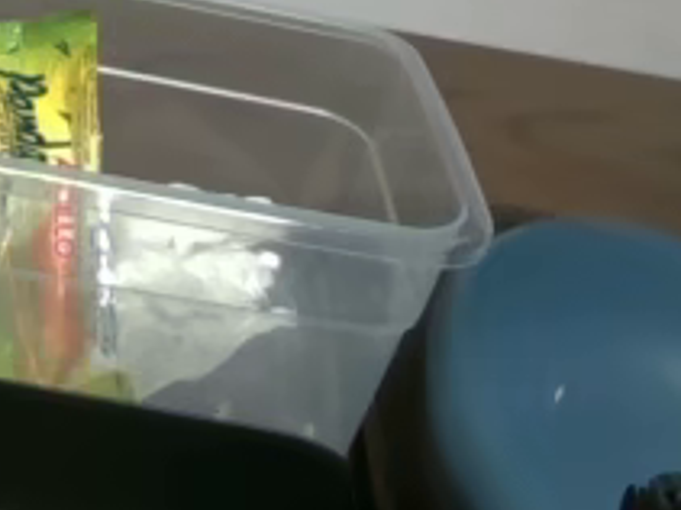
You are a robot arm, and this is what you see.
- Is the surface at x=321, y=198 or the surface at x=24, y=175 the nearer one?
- The surface at x=24, y=175.
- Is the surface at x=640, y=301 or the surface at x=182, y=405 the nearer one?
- The surface at x=182, y=405.
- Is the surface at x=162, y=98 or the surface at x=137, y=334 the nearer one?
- The surface at x=137, y=334.
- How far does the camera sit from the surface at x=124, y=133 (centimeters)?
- Roughly 36.7 centimetres.
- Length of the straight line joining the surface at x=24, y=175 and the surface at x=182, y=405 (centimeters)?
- Roughly 8.2 centimetres.
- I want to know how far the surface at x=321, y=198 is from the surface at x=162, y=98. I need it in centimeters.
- Roughly 6.6 centimetres.
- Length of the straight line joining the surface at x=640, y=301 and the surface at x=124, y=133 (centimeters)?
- Roughly 19.2 centimetres.
